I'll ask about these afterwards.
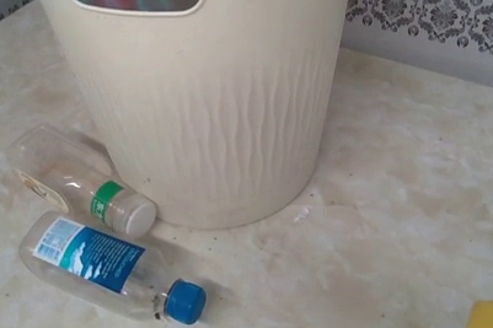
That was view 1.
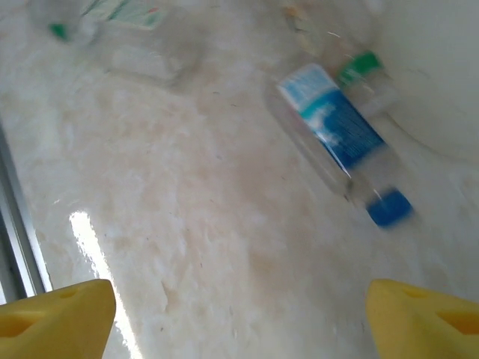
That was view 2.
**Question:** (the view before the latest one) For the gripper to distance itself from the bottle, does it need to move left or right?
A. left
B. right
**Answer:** B

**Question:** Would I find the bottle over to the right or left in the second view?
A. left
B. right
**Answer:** B

